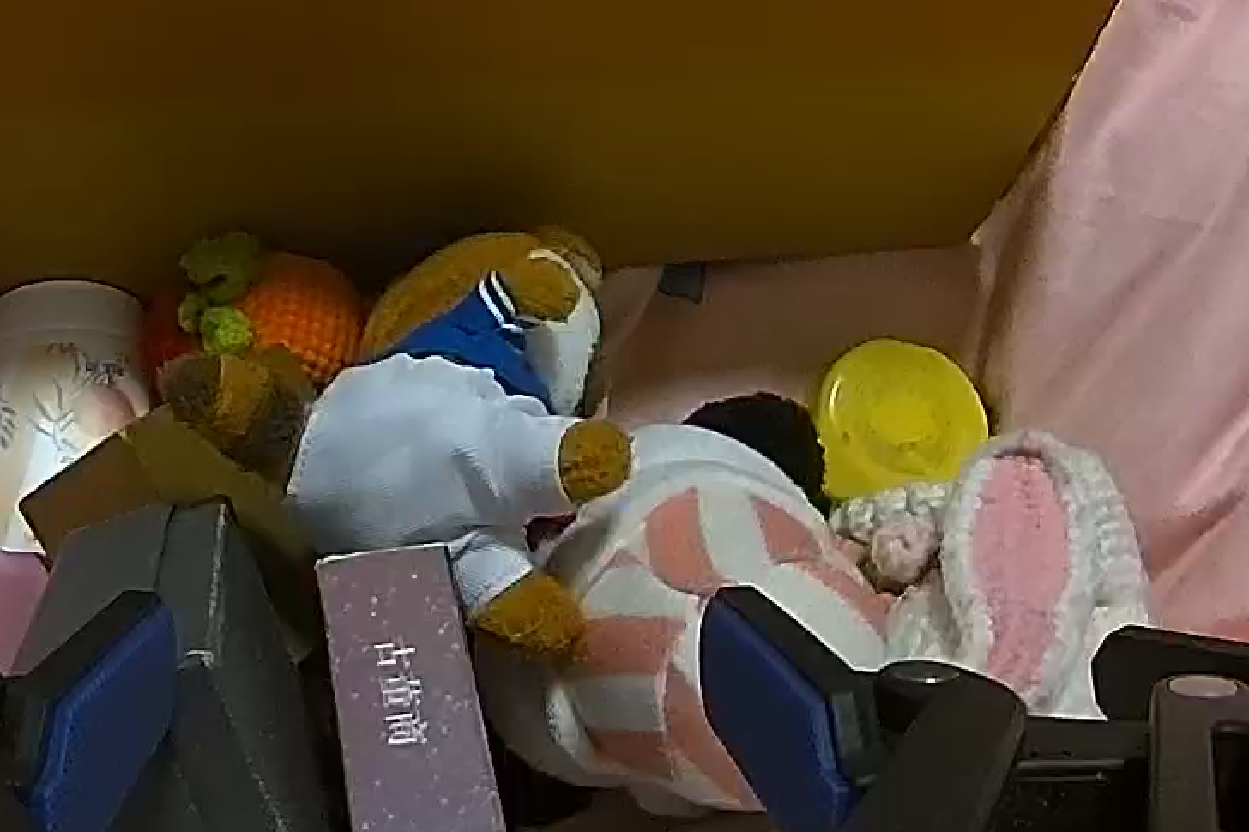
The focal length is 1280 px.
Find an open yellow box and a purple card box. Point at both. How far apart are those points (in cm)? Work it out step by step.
Open yellow box: pixel (438, 93), depth ≈ 28.0 cm
Purple card box: pixel (414, 743), depth ≈ 19.6 cm
Difference across the image ≈ 11.7 cm
Depth difference = 28.0 - 19.6 = 8.4 cm
Distance = sqrt(difference across the image^2 + depth difference^2) = sqrt(11.7^2 + 8.4^2) = 14.4 cm
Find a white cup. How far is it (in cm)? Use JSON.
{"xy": [52, 403], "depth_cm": 30.2}
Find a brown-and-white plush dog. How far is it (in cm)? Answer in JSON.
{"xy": [438, 417], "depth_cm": 22.8}
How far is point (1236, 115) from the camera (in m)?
0.31
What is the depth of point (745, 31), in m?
0.27
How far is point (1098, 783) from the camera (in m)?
0.09
